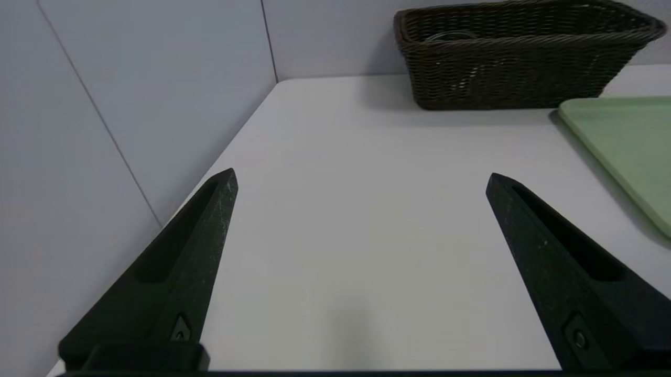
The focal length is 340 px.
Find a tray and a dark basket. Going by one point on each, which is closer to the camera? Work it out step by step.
Tray: pixel (628, 146), depth ≈ 35.3 cm
Dark basket: pixel (519, 74), depth ≈ 41.2 cm
Comparison: 35.3 < 41.2
Closer to the camera: tray
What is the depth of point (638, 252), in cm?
24.9
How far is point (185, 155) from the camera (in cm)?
37.8
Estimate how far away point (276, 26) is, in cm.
58.6
